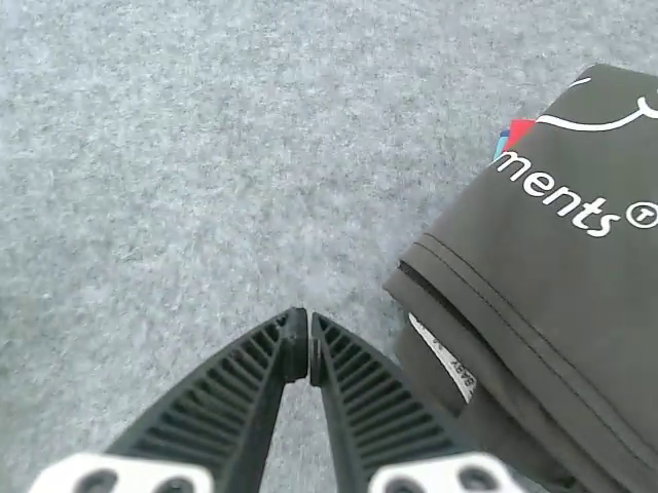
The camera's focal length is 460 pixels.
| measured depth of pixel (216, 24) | 32.8 centimeters. |
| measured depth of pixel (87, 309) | 25.0 centimeters. |
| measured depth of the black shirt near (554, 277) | 18.4 centimeters. |
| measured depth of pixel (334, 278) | 25.7 centimeters. |
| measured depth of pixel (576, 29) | 33.0 centimeters. |
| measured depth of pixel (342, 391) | 10.0 centimeters. |
